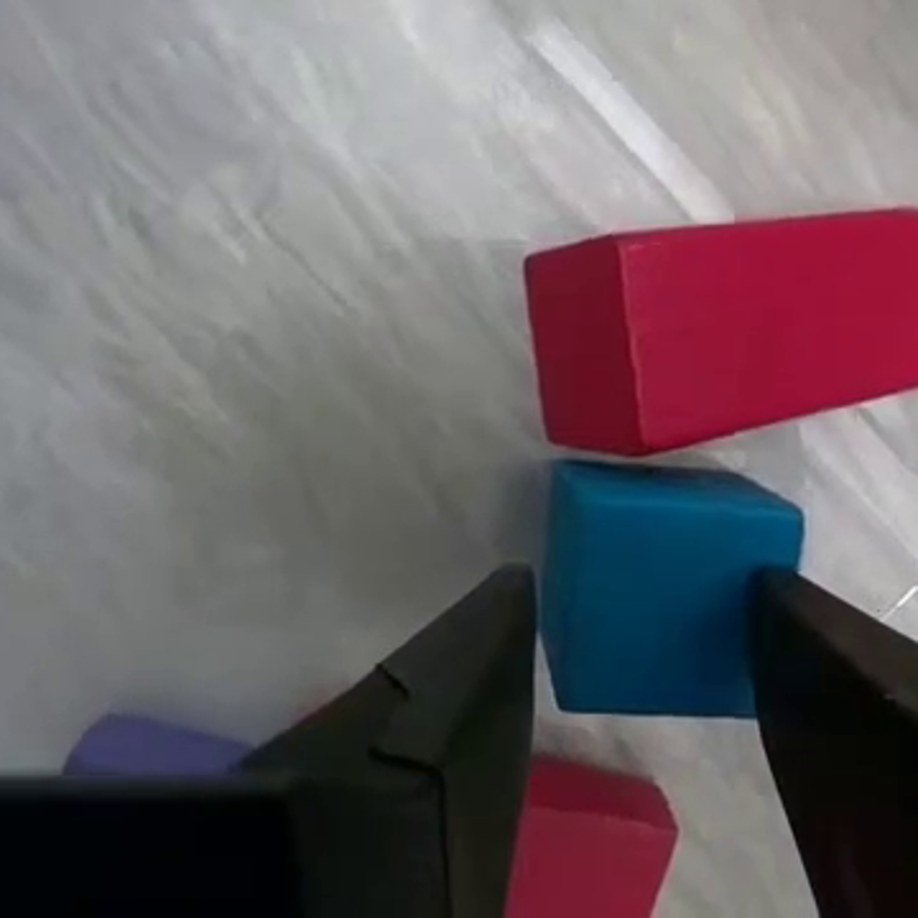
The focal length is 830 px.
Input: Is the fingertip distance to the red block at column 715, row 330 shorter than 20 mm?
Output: no
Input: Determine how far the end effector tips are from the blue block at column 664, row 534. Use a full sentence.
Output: The blue block at column 664, row 534 is located 0.014 m from the end effector's fingertips.
